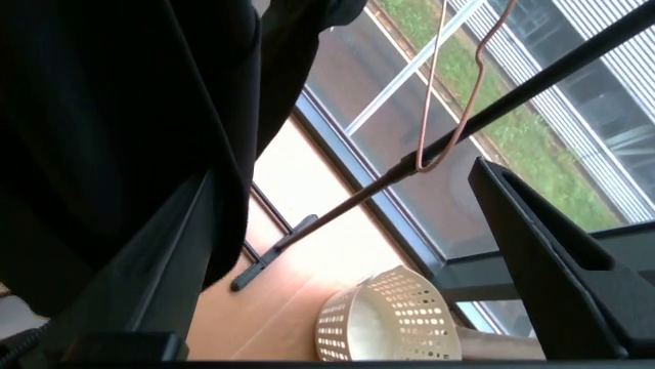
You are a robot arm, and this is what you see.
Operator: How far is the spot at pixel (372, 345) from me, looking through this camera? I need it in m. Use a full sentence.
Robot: Looking through the camera, the spot at pixel (372, 345) is about 1.30 m away.
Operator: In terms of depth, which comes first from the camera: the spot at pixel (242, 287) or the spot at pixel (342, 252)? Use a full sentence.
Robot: In the depth comparison of the spot at pixel (242, 287) and the spot at pixel (342, 252), the closer one is the spot at pixel (242, 287).
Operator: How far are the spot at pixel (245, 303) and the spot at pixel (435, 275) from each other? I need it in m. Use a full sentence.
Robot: The distance from the spot at pixel (245, 303) to the spot at pixel (435, 275) is 0.84 m.
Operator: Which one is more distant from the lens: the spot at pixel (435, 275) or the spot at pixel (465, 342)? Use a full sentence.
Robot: Looking at the spot at pixel (435, 275) and the spot at pixel (465, 342), the one further back is the spot at pixel (435, 275).
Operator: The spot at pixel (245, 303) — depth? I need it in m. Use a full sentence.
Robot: The depth of the spot at pixel (245, 303) is 1.15 m.
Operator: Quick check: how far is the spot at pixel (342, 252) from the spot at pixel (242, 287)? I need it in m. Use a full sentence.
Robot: A straight line from the spot at pixel (342, 252) to the spot at pixel (242, 287) would be 0.43 m long.
